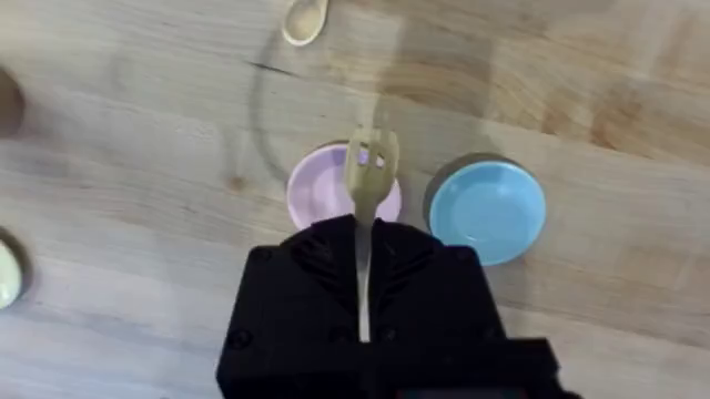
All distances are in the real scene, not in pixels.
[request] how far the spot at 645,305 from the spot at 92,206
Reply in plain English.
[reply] 16.8 inches or so.
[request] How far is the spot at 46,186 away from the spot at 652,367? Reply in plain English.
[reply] Around 19.6 inches.
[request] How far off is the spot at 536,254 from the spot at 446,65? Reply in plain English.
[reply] That's roughly 6.1 inches.
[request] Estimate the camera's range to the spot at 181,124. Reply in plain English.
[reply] That's 10.9 inches.
